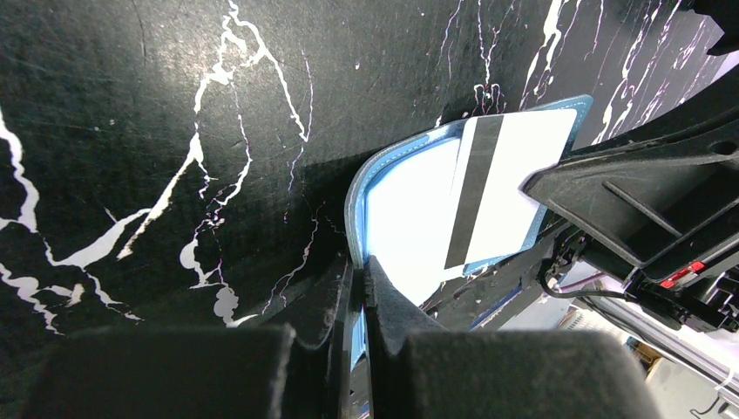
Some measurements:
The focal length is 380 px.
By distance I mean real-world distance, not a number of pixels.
The spot at x=629, y=113 and the spot at x=496, y=53 sit about 256 mm from each other.
Measured from the camera, the spot at x=496, y=53 is 154 mm away.
Measured from the camera, the spot at x=674, y=128 is 176 mm away.
The z-distance from the camera to the spot at x=438, y=225 is 176 mm.
Judging by eye, the spot at x=32, y=138 is 71 mm from the camera.
Relative to the camera, the spot at x=694, y=205 sits at a depth of 179 mm.
From the lens, the spot at x=629, y=113 is about 332 mm away.
